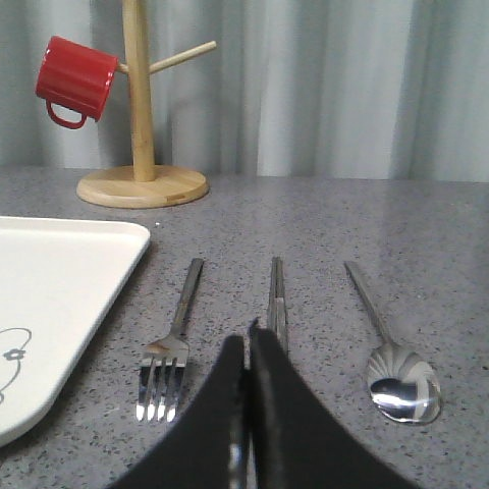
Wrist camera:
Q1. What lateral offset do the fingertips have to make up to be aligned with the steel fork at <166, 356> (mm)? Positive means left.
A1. +43

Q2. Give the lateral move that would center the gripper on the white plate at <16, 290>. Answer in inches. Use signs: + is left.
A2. +6.4

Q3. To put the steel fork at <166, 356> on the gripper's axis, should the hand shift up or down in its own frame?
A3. down

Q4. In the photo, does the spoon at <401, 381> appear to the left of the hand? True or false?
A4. False

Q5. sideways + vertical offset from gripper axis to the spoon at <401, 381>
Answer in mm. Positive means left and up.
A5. [-80, -95]

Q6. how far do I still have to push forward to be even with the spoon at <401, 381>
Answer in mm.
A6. 123

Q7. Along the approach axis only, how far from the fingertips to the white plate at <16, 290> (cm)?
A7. 21.9

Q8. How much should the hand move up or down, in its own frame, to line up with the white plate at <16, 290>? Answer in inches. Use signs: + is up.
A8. -3.6

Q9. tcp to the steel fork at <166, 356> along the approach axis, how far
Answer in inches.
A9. 5.0

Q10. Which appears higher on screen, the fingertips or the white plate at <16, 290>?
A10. The white plate at <16, 290>

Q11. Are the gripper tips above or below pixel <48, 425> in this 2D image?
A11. Above

